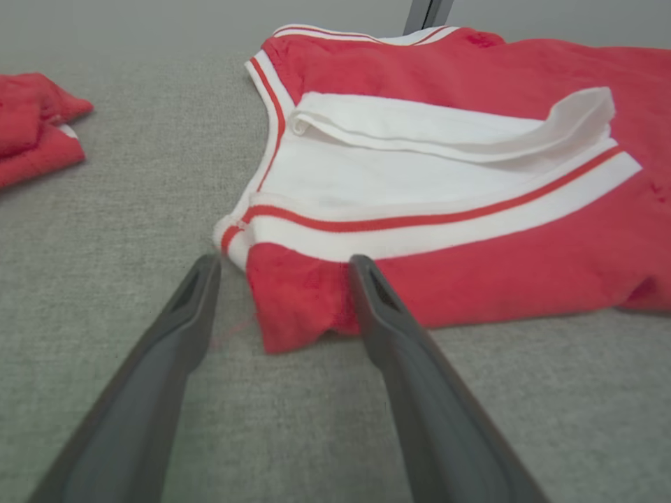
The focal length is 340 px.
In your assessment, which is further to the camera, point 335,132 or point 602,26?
point 602,26

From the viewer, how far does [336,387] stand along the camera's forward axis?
3.73 inches

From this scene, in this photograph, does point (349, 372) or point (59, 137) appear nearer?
point (349, 372)

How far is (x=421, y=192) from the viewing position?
0.13m

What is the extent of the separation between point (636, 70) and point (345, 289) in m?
0.29

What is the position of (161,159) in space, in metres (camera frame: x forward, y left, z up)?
(0.140, 0.076, 0.040)

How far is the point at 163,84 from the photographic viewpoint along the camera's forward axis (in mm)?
185

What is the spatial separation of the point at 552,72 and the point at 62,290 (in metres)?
0.31

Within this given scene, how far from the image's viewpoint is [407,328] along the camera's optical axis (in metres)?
0.08

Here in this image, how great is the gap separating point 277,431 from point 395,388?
34 mm

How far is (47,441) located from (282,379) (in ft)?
0.20

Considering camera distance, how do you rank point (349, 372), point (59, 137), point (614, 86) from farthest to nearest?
point (614, 86)
point (59, 137)
point (349, 372)

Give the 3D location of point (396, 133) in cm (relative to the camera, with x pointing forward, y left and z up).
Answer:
(15.2, -2.7, 5.2)

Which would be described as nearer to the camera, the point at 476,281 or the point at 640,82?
the point at 476,281

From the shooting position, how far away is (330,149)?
146mm

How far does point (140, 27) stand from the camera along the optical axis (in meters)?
0.45

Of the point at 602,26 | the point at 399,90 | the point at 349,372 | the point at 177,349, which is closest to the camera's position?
the point at 177,349

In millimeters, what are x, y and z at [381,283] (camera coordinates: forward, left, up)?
(91, -12, -9)

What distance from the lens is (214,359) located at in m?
0.09

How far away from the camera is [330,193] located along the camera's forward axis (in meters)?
0.13

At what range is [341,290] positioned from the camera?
0.343 ft

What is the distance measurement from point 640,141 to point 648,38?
0.64m
